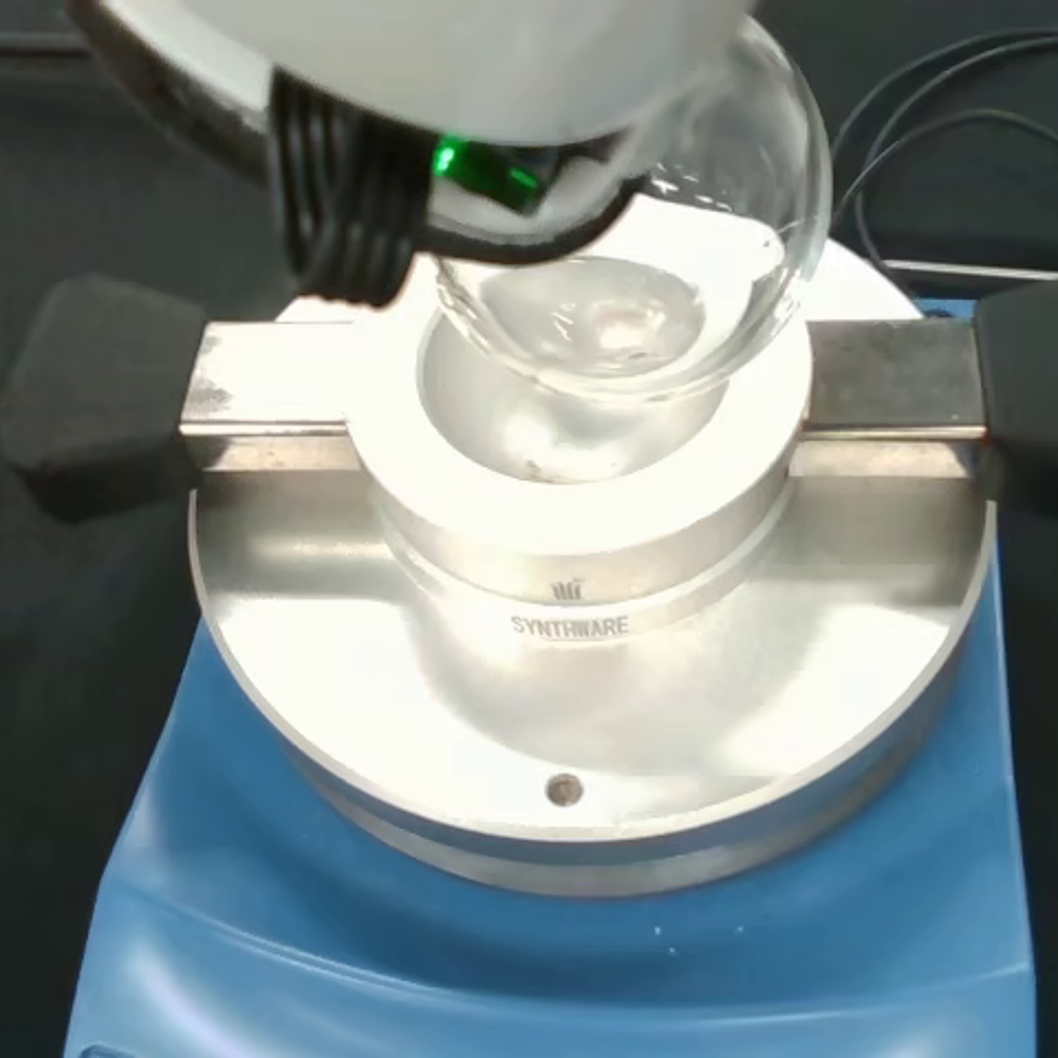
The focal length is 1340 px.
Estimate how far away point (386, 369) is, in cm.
22.4
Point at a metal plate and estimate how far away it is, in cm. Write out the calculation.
Position in the image: (649, 761)
Opposite edges: (242, 681), (945, 687)
Size in pixels = sqrt((945 - 242)^2 + (687 - 681)^2) = 703 px
True size ≈ 11.6 cm
Depth = focal length * true size / size in pixels = 1340 * 11.6 / 703 = 22.1 cm
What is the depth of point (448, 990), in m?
0.221
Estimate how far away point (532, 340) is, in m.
0.183
